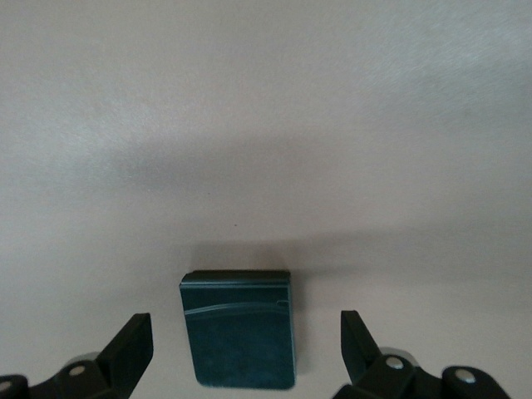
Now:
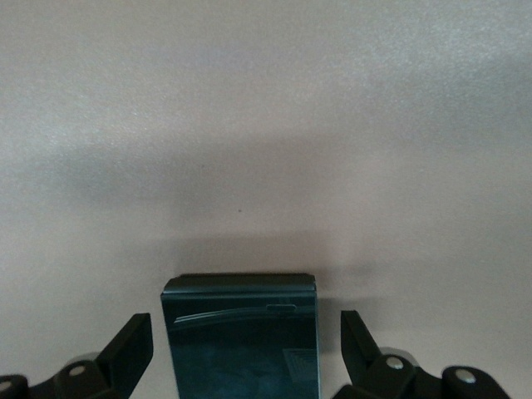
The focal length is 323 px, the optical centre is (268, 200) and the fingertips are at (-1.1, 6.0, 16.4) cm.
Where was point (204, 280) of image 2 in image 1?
[213, 275]
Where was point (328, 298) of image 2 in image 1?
[310, 293]
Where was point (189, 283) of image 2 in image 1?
[201, 276]
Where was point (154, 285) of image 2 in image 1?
[174, 278]
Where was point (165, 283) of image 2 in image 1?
[182, 277]
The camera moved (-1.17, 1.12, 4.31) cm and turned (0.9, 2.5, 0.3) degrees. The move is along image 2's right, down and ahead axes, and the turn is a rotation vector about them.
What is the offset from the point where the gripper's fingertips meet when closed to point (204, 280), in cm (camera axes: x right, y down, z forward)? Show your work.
In image 1: (213, 275)
Lens distortion: small
Without the rotation = (213, 275) rotated by (-0.9, -2.5, -0.3) degrees = (199, 281)
Parallax in x = 199 - 204 = -5 px, too small to triangulate
Depth by eye ≈ 14.9 cm
Right of the camera = (x - centre x) * depth / focal length = (204 - 268) * 14.9 / 323 = -3.0 cm
Down from the camera = (y - centre y) * depth / focal length = (280 - 200) * 14.9 / 323 = 3.7 cm
Offset = (right, down, depth) - fingertips = (-3.0, 3.7, 14.9) - (-1.1, 6.0, 16.4) = (-1.9, -2.3, -1.5) cm
Is that point where the fingertips would close? no
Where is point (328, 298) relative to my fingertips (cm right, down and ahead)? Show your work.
In image 1: (310, 293)
Lens distortion: small
Without the rotation = (310, 293) rotated by (-0.9, -2.5, -0.3) degrees = (296, 298)
Parallax in x = 296 - 328 = -32 px
Pixels from centre = 296 - 268 = 28 px
Depth = (focal length * move right - pixels from centre * move ahead) / parallax = (323 * (-1.17) - 28 * 4.31) / (-32) = (-377.91 - 120.68) / (-32) = -498.59 / (-32) = 15.6 cm
Right of the camera = (x - centre x) * depth / focal length = (328 - 268) * 15.6 / 323 = 2.9 cm
Down from the camera = (y - centre y) * depth / focal length = (298 - 200) * 15.6 / 323 = 4.7 cm
Offset = (right, down, depth) - fingertips = (2.9, 4.7, 15.6) - (-1.1, 6.0, 16.4) = (4.0, -1.3, -0.8) cm
Is that point where the fingertips would close? maybe
